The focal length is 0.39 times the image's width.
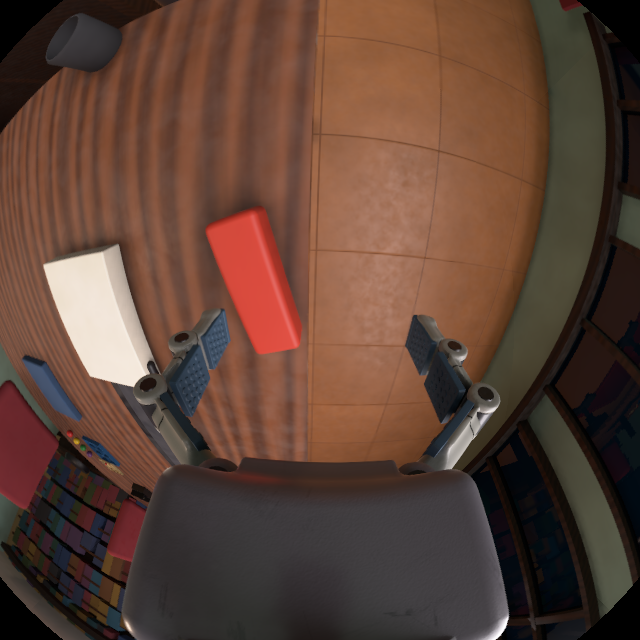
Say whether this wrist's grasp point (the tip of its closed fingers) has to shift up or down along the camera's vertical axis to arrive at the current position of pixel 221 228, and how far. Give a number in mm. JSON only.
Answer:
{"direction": "up", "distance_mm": 94}

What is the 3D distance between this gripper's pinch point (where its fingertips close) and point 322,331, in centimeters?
111.8

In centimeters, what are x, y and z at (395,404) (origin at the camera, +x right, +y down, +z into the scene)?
(51.5, 57.6, 156.7)

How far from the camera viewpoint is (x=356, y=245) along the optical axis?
40.36 inches

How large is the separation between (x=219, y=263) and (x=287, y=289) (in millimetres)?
85

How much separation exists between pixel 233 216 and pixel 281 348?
0.16 meters

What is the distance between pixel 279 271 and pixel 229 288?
0.190 feet

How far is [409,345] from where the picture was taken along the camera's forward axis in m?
0.14

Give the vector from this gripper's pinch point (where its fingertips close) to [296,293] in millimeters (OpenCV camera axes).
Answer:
(-29, -38, 172)

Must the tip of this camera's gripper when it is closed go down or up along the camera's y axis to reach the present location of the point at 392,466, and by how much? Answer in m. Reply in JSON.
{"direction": "down", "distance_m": 0.031}

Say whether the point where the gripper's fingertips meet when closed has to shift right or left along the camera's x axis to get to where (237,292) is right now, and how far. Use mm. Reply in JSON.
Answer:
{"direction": "left", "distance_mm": 88}

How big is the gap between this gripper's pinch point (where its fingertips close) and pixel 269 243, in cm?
14.2

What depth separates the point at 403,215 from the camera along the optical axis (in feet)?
3.11

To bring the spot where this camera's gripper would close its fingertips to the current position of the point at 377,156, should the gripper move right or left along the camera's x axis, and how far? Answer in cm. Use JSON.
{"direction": "right", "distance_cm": 23.1}

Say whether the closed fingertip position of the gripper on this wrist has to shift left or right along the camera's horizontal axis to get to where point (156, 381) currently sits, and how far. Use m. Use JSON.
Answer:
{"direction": "left", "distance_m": 0.063}

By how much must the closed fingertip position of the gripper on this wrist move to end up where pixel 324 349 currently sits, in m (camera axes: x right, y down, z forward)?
(0.025, 0.154, 1.176)

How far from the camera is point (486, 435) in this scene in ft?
4.27

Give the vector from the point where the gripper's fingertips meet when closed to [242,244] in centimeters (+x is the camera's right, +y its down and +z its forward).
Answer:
(-7.6, -7.9, 8.9)

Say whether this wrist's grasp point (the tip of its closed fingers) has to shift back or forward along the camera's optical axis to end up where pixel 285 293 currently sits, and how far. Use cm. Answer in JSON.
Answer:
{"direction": "forward", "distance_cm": 13.2}

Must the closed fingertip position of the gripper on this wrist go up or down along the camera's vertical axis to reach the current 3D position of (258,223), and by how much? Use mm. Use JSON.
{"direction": "up", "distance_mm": 97}
